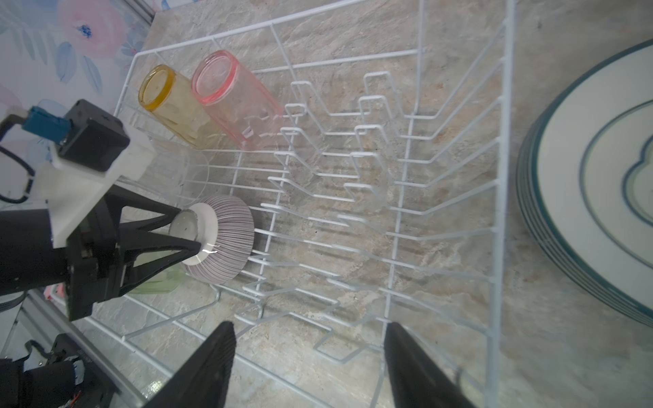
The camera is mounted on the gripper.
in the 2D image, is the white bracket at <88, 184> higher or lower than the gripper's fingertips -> higher
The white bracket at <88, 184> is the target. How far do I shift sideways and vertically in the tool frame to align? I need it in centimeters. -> left by 15.1 centimeters, then up by 2.7 centimeters
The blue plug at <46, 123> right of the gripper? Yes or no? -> no
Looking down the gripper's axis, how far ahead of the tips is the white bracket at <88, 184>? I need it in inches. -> 3.5 inches
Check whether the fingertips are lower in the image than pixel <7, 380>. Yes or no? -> no
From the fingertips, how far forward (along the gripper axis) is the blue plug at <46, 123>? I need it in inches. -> 3.2 inches
